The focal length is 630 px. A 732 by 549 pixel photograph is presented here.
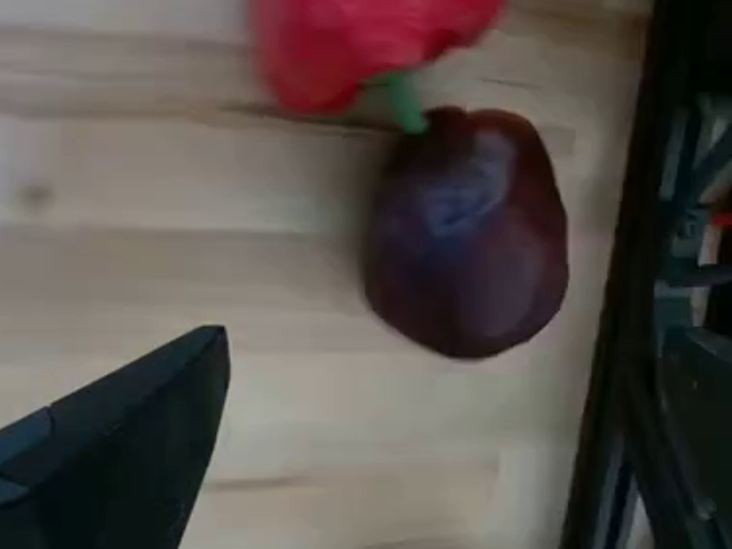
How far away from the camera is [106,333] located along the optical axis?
21.4cm

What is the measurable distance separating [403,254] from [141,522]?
11.8 centimetres

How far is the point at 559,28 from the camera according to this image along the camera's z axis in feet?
0.713

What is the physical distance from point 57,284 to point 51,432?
15.0 centimetres

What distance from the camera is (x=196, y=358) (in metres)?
0.094

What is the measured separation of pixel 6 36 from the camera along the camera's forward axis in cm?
18.3

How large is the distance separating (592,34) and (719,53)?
0.045 meters

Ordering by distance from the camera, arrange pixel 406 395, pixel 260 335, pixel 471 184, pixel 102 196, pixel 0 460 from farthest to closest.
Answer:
pixel 406 395 > pixel 260 335 > pixel 102 196 > pixel 471 184 > pixel 0 460

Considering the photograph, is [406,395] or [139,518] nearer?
[139,518]

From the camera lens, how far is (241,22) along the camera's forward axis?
0.639 ft

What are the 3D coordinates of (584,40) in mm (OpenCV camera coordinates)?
(79, -84, 221)

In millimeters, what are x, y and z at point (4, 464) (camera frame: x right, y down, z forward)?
(-35, 19, 65)

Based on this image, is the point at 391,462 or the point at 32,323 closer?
the point at 32,323

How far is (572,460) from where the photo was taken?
0.276 metres

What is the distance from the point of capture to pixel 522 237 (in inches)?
6.99

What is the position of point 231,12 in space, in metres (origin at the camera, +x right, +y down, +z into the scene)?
(-0.041, -0.080, 0.193)

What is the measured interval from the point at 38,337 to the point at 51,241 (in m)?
0.032

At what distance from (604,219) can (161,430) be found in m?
0.204

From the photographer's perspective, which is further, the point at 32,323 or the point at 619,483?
the point at 619,483

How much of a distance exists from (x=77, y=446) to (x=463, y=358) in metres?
0.138

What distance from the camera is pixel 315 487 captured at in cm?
25.0

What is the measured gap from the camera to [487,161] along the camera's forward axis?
0.578ft

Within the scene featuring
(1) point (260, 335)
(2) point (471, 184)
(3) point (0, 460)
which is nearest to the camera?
(3) point (0, 460)
